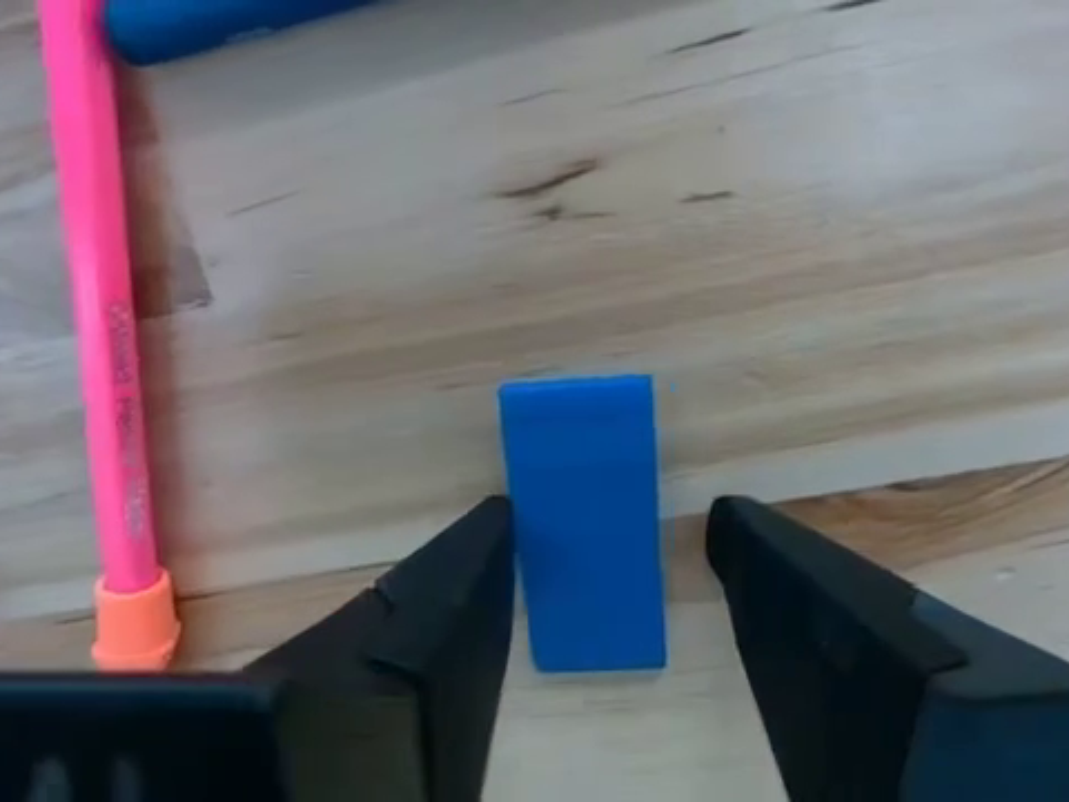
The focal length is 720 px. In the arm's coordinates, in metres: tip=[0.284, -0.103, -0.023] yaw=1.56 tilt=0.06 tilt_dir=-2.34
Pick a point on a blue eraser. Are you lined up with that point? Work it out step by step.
Blue eraser: pixel (582, 524)
Where the gripper would land: (635, 533)
Gap right in the image ≈ -0.007 m
Gap up in the image ≈ 0.008 m
Image right, in the arm's axes = (cos(yaw), sin(yaw)) = (cos(1.56), sin(1.56)) = (0.011, 1.000)
Image up, in the arm's axes = (-sin(yaw), cos(yaw)) = (-1.000, 0.011)
Move = gap right · image right + gap up · image up = -0.007 · (0.011, 1.000) + 0.008 · (-1.000, 0.011) = (-0.008, -0.007) m
New position = tip + move = (0.284, -0.103) + (-0.008, -0.007) = (0.276, -0.110) m
Length of the move = √((-0.008)² + (-0.007)²) = 0.011 m
Lined up (within 0.02 m)? 0.011 < 0.02, so yes
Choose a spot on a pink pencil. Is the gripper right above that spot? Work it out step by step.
Pink pencil: pixel (103, 335)
Where the gripper would land: (635, 533)
Gap right in the image ≈ -0.069 m
Gap up in the image ≈ 0.032 m
Image right, in the arm's axes = (cos(yaw), sin(yaw)) = (cos(1.56), sin(1.56)) = (0.011, 1.000)
Image up, in the arm's axes = (-sin(yaw), cos(yaw)) = (-1.000, 0.011)
Move = gap right · image right + gap up · image up = -0.069 · (0.011, 1.000) + 0.032 · (-1.000, 0.011) = (-0.033, -0.069) m
New position = tip + move = (0.284, -0.103) + (-0.033, -0.069) = (0.251, -0.172) m
Length of the move = √((-0.033)² + (-0.069)²) = 0.076 m
Lined up (within 0.02 m)? 0.076 ≥ 0.02, so no
